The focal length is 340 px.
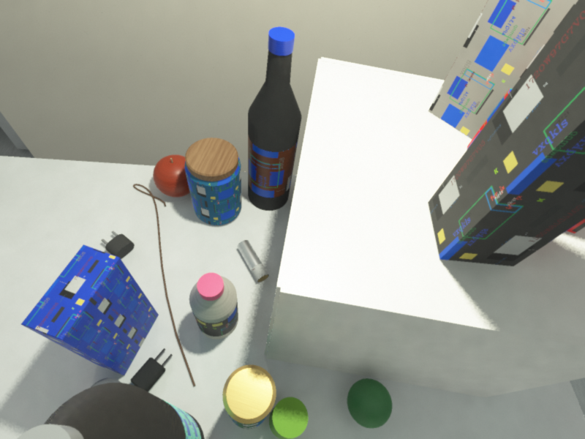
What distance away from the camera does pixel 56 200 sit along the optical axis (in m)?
0.586

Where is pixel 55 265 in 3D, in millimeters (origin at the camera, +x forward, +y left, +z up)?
(525, 360, -70)

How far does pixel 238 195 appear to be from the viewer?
1.840 feet

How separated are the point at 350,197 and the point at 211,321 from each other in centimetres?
23.0

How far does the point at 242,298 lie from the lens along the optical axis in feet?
1.734

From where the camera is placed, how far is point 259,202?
0.606 metres

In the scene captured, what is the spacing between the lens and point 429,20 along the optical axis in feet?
2.375

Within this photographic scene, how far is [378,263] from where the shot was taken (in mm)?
297

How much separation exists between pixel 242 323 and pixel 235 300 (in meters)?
0.094

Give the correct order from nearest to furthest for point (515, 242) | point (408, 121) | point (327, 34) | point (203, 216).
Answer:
1. point (515, 242)
2. point (408, 121)
3. point (203, 216)
4. point (327, 34)

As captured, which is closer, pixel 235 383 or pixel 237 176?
pixel 235 383

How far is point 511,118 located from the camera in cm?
22.9

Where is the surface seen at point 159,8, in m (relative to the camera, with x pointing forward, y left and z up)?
(0.698, 0.269, 0.427)

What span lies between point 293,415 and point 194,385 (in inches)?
5.81

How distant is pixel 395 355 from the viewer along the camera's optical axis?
1.243 feet

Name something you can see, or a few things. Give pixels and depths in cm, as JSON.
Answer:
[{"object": "can", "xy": [248, 396], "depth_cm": 33.8}, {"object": "cylinder", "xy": [288, 418], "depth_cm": 38.3}, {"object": "ball", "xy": [369, 403], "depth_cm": 41.8}, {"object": "jar", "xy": [214, 180], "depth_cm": 49.3}]

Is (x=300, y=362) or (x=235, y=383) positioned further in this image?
(x=300, y=362)

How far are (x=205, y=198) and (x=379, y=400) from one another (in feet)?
1.192
